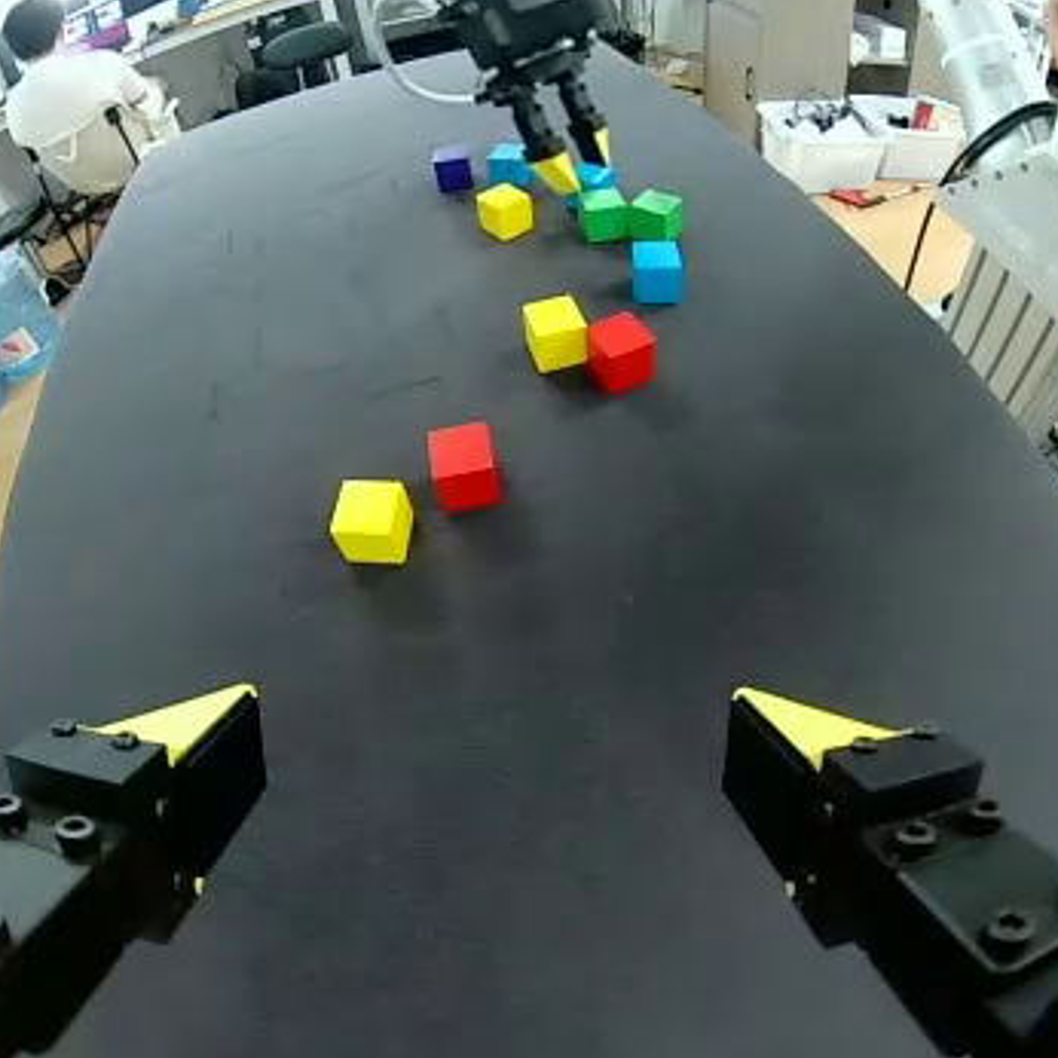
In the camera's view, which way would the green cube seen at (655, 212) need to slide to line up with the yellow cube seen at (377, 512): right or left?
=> left
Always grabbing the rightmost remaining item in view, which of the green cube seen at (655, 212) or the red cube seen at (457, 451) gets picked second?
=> the red cube
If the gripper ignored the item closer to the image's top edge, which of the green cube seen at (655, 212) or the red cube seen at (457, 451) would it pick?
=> the red cube
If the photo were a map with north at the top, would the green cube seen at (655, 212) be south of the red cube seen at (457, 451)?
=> no
